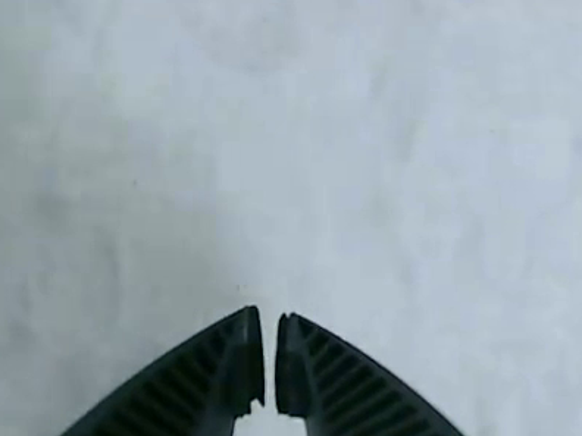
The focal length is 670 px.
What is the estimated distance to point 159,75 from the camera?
157 millimetres

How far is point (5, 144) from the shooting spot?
15.4 cm

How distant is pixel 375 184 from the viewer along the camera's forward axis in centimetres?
15.8

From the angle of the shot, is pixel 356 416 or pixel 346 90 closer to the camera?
pixel 356 416

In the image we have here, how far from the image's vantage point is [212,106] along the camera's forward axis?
157mm

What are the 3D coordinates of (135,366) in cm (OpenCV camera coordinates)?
(-3.5, 3.4, 15.1)

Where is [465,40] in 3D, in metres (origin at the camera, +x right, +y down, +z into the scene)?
(0.042, -0.043, 0.162)

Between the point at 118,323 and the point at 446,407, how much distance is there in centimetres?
7.8

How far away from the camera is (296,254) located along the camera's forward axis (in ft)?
0.508

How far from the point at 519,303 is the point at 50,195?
0.112 metres

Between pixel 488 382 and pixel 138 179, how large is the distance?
94mm

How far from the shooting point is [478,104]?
161 millimetres

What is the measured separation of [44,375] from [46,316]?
0.043ft

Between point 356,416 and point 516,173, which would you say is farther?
point 516,173

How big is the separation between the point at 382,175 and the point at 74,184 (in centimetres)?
7.2

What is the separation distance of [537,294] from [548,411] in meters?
0.027

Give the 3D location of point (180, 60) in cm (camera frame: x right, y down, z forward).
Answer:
(-2.6, -3.7, 15.8)

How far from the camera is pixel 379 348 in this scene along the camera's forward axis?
6.09 inches

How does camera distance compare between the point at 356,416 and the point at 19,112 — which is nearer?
the point at 356,416

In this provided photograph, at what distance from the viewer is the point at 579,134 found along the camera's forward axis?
163mm

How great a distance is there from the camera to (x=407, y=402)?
0.101 m
